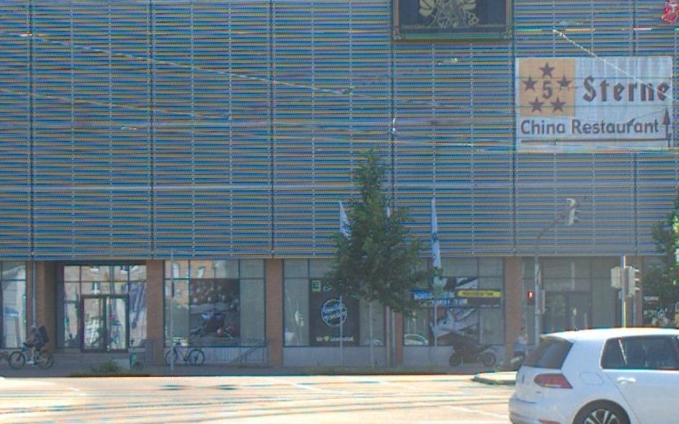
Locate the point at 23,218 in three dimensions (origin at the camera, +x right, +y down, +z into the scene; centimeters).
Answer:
(-1406, 26, 6306)

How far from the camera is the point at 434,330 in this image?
6285cm

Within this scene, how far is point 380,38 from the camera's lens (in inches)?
2492

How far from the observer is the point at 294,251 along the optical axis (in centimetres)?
6261

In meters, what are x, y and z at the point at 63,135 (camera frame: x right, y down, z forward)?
(-12.39, -3.26, 63.68)

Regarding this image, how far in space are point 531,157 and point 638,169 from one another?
477 centimetres

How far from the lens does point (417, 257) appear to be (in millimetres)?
53138

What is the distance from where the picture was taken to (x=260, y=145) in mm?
63244

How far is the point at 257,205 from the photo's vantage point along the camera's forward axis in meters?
62.9

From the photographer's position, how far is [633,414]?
1611cm

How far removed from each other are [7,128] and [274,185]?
1217 centimetres

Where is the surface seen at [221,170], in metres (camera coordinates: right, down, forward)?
(-5.25, -1.77, 63.08)

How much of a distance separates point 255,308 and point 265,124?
7.83 metres

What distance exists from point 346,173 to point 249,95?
544 centimetres

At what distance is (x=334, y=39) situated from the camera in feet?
237

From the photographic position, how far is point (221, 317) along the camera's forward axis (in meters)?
63.1

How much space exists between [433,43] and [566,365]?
47911 millimetres

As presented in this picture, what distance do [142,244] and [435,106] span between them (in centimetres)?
1427
